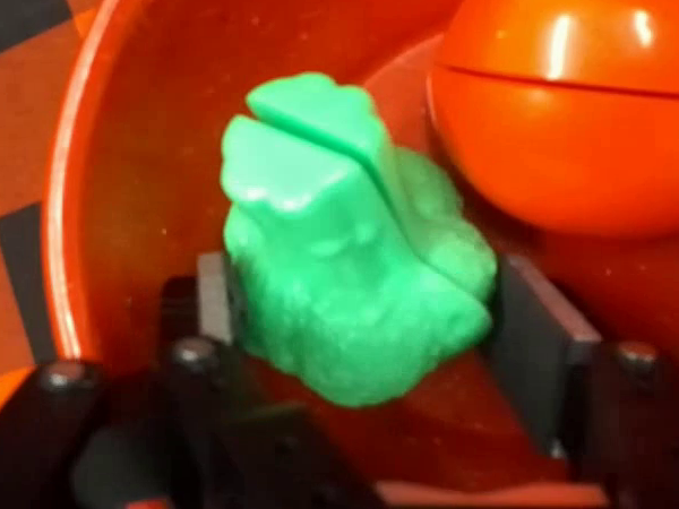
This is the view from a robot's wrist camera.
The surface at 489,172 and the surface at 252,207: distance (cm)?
4.1
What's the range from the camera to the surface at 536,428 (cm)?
15.2
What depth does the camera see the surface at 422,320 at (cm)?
15.4
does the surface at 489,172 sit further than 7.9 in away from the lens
no
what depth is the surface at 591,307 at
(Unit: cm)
17.9
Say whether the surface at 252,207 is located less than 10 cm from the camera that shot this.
no
